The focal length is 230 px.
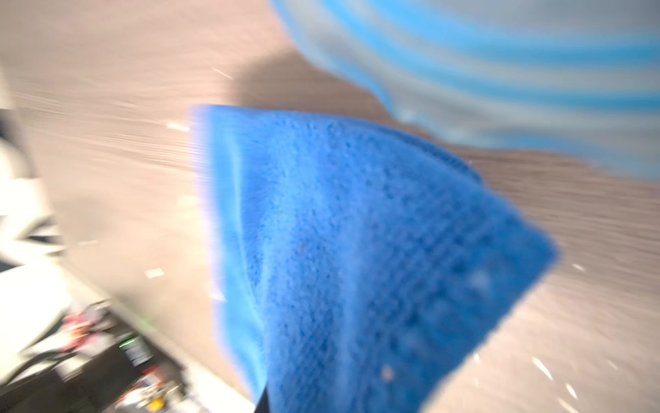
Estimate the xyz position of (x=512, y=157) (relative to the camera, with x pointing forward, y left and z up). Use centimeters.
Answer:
(9.5, -8.0, 1.9)

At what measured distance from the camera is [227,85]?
0.483ft

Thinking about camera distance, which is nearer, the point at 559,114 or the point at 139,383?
the point at 559,114

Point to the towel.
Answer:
(357,249)

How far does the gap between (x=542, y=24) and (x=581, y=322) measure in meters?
0.113

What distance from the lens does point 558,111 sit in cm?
8.4

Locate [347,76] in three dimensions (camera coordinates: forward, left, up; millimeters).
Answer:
(112, -14, 60)

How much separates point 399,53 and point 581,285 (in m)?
0.119

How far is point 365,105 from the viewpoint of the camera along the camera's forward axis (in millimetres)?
112

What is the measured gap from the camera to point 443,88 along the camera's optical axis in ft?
0.322

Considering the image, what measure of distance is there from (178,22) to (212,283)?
0.643ft

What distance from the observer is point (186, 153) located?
18.5 centimetres

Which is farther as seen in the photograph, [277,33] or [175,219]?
[175,219]

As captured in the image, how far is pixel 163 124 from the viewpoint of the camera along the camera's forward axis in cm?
19.0

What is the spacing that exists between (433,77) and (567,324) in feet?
0.384

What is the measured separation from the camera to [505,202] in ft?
0.323

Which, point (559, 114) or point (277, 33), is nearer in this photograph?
point (559, 114)

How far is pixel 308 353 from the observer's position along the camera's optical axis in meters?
0.080
